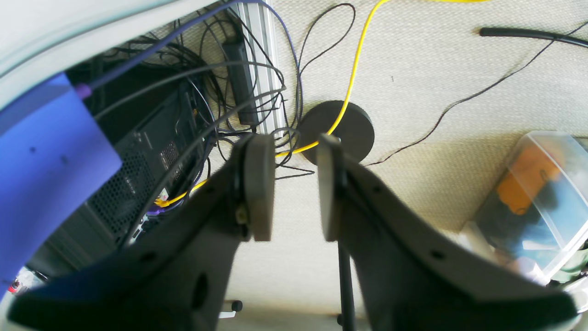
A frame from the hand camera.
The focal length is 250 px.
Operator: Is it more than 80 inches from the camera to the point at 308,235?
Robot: no
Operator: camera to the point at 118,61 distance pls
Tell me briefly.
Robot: Roughly 24.1 inches from the viewpoint.
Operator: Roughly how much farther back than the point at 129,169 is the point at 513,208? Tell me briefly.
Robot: By about 10.7 inches.
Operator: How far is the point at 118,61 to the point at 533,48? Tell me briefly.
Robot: Estimated: 37.4 inches.
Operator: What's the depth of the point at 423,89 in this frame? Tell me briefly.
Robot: Approximately 24.0 inches.
